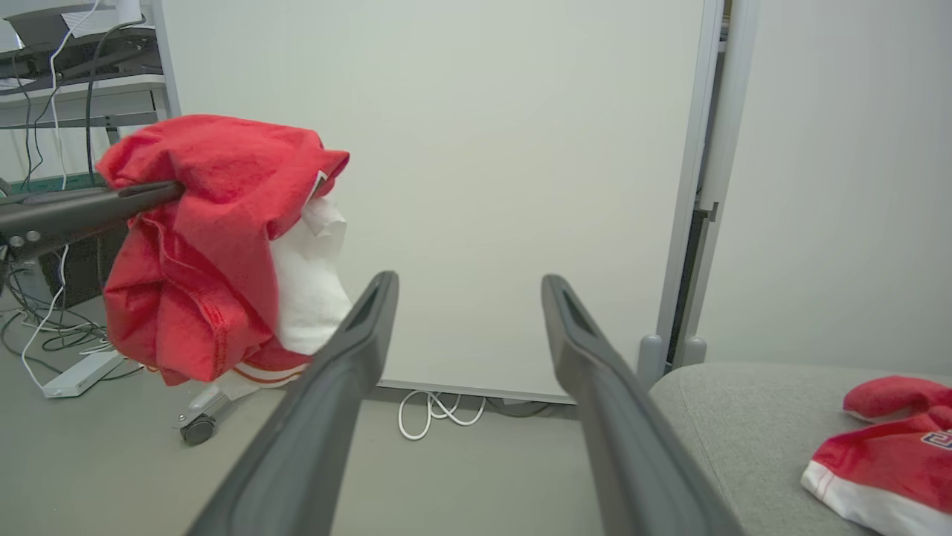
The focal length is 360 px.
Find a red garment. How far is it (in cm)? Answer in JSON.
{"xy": [193, 285], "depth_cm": 19.3}
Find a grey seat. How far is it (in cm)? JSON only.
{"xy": [752, 412], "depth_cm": 34.8}
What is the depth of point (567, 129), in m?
0.612
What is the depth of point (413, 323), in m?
0.790
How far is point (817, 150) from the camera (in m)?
0.554
